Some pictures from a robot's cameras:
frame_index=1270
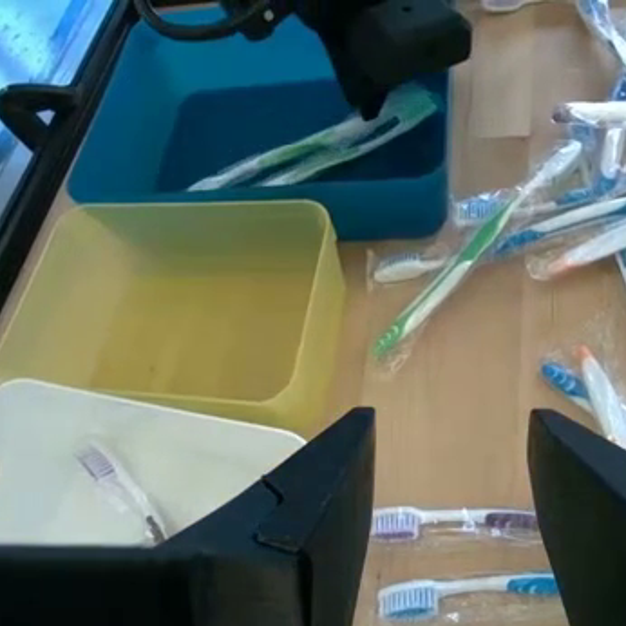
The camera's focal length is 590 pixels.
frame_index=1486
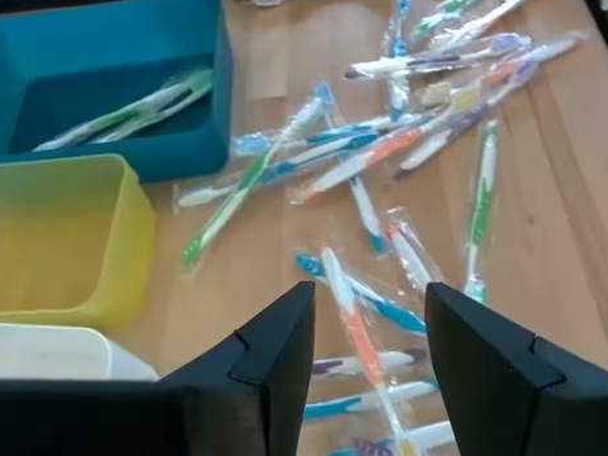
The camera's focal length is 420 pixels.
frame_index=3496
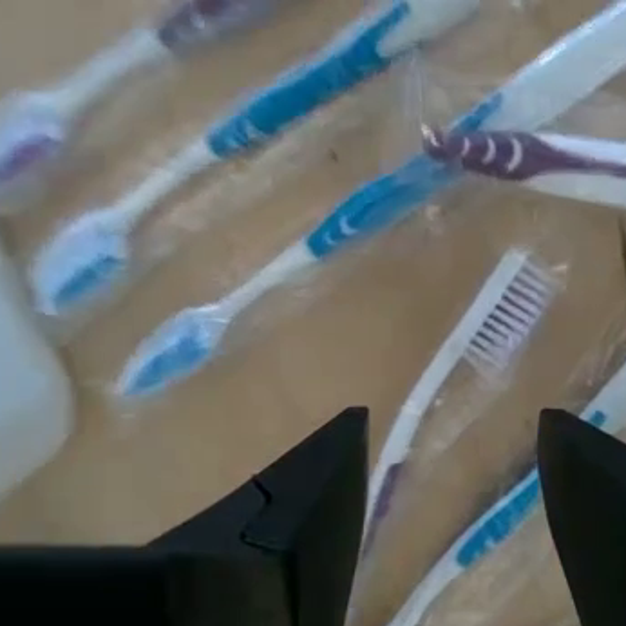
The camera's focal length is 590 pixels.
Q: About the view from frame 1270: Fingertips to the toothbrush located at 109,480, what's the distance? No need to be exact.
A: Looks like 30 cm.
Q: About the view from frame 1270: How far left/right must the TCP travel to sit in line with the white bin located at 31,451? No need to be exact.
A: Best guess: 21 cm left.
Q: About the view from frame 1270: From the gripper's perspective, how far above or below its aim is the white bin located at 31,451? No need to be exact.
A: Target offset 11 cm down.
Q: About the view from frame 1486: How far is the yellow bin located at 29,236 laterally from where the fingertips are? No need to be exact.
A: Should be 28 cm left.
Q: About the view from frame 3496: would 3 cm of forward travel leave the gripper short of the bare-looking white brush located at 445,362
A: yes
